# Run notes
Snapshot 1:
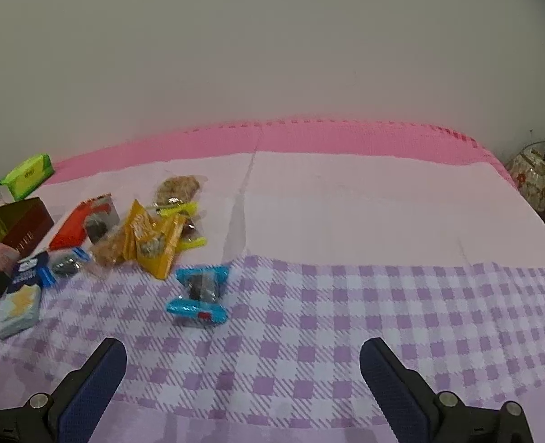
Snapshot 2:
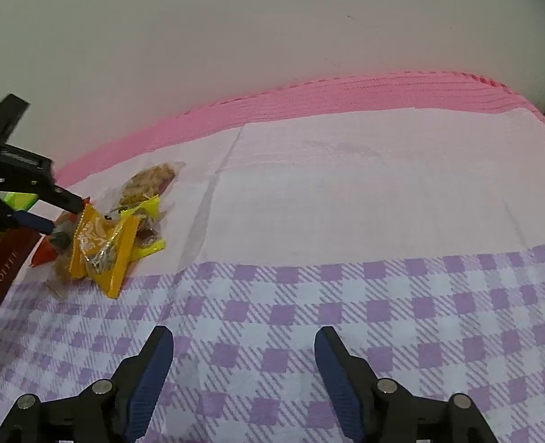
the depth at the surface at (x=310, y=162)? 10 in
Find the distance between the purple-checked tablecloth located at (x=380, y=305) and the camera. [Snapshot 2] 5 in
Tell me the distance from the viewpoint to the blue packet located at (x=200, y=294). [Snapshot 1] 8 in
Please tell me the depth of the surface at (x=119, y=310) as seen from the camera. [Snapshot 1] 8 in
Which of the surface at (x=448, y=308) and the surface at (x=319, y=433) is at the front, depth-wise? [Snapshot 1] The surface at (x=319, y=433)
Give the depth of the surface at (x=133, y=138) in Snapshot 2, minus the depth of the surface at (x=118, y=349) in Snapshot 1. 16 in
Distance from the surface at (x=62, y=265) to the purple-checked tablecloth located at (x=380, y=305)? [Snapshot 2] 10 in
